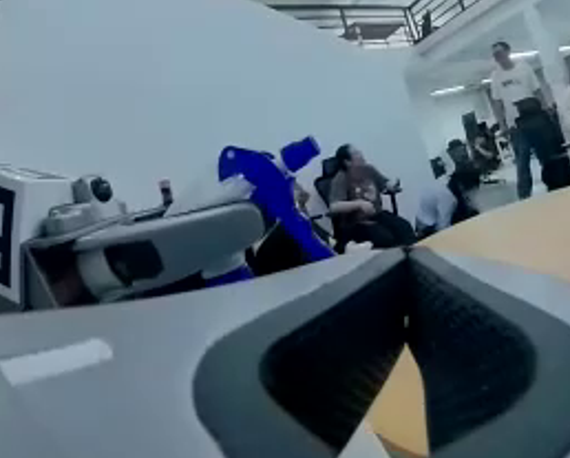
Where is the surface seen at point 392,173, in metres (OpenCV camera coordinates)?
(0.867, -0.428, 2.698)

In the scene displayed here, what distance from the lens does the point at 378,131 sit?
8.786 ft

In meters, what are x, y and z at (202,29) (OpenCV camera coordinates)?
(-0.680, -1.324, 2.197)

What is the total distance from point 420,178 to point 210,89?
6.092ft

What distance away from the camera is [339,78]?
2.573 meters

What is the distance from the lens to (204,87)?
2.222 m

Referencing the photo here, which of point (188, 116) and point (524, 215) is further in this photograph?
point (188, 116)

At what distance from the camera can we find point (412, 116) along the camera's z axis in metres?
2.805

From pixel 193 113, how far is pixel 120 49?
625 mm

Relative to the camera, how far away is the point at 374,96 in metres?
2.684

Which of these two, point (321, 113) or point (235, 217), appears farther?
point (321, 113)

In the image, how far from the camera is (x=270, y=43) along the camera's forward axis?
237.9 cm

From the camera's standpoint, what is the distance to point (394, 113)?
2.740 metres

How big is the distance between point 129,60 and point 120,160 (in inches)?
24.62

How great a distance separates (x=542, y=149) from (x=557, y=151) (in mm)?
111

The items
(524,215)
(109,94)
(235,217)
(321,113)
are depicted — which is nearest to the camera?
(235,217)

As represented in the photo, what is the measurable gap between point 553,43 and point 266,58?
2.709m

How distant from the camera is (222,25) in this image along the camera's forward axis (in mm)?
2241

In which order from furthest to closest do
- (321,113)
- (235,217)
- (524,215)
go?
(321,113), (524,215), (235,217)

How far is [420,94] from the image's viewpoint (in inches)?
168.01

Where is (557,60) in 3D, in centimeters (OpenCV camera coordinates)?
(247.5, -140.6, 210.1)

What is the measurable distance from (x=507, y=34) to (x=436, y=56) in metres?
0.946
